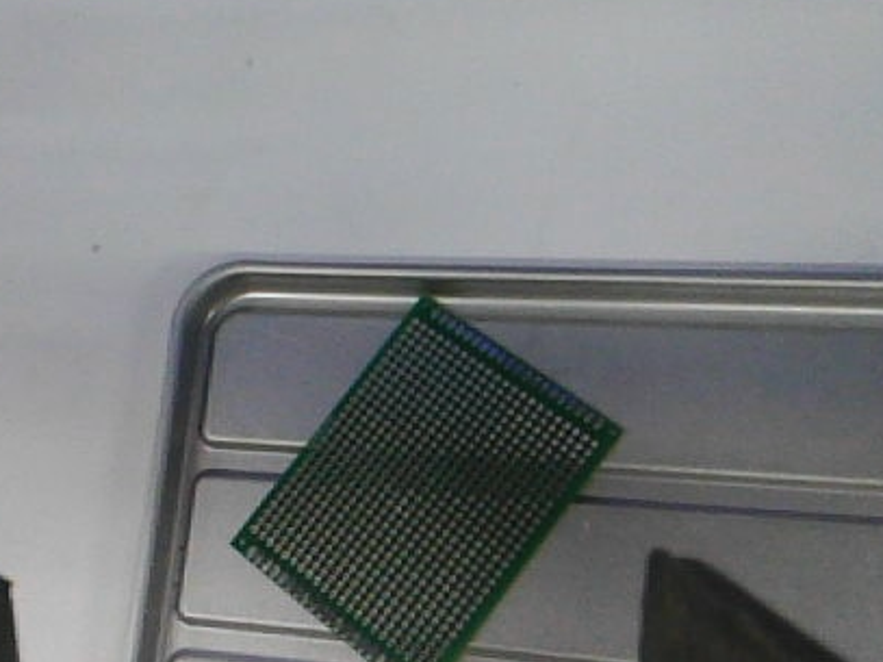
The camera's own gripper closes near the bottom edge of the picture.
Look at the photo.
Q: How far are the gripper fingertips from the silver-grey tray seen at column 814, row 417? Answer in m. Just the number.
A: 0.172
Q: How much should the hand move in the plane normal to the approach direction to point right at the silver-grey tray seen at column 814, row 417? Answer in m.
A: right 0.112 and down 0.028
